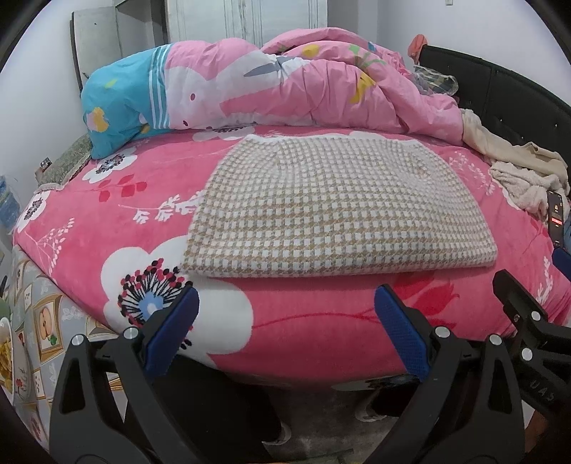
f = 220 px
How much distance separates the camera from the point at 146,110? Answer: About 517 millimeters
How much distance separates the camera from the point at 126,177? Answer: About 445 millimeters
How much distance separates the camera from the point at 136,292? Answer: About 237 millimeters
How much distance separates the camera from the point at 215,361? Answer: About 224 millimeters
How much distance separates the camera from the point at 172,321? Answer: About 79 millimeters
How much distance separates the camera from the point at 200,167? Answer: About 439 millimeters
Next, the distance between the point at 200,167 and the point at 136,292. Answer: About 298 millimeters
